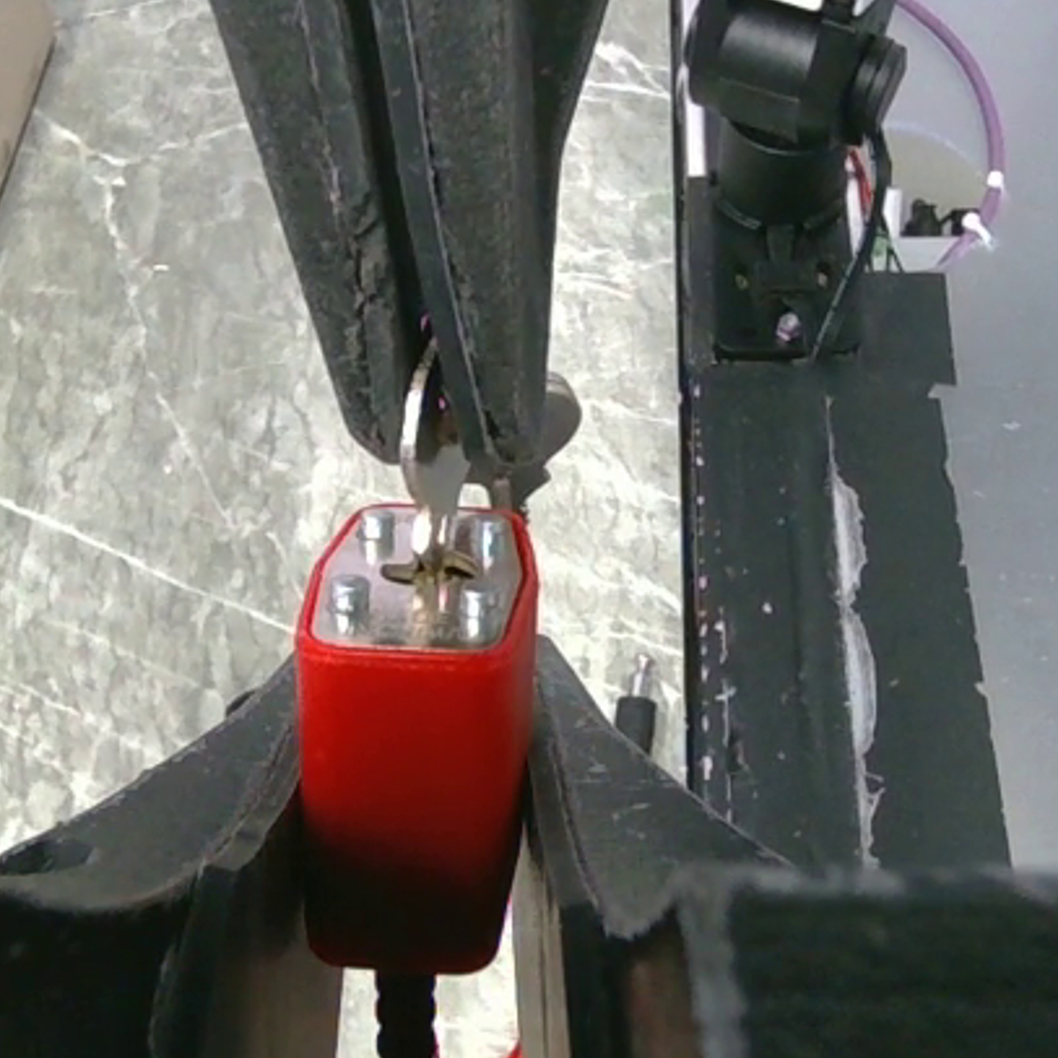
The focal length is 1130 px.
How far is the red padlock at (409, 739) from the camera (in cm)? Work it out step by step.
Physical span ≈ 1.8 cm
Endpoints: (299, 736), (528, 743)
Span in pixels = sqrt((528 - 299)^2 + (743 - 736)^2) = 229 px
Distance from the camera = focal length * physical span / span in pixels = 1130 * 1.8 / 229 = 8.9 cm
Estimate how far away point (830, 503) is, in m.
0.507
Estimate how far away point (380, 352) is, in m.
0.087
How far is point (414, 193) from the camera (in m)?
0.078
